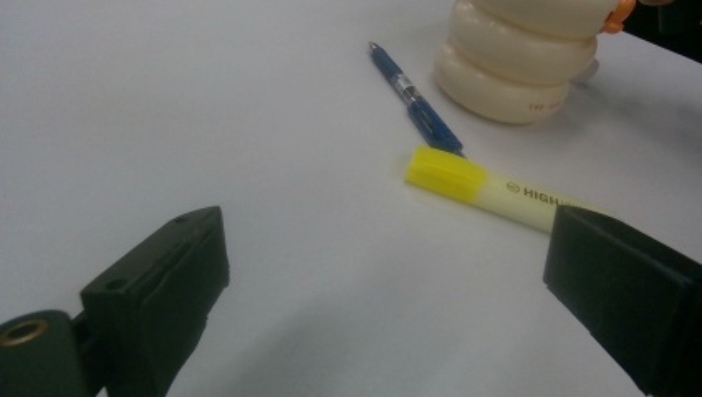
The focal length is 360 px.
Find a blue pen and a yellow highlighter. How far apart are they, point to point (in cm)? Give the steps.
Blue pen: at (437, 134), depth ≈ 22.7 cm
Yellow highlighter: at (442, 172), depth ≈ 19.4 cm
Difference across the image ≈ 2.7 cm
Depth difference = 22.7 - 19.4 = 3.3 cm
Distance = √(difference across the image² + depth difference²) = √(2.7² + 3.3²) = 4.3 cm
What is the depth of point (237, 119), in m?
0.215
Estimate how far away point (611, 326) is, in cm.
7.4
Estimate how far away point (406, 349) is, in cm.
13.9
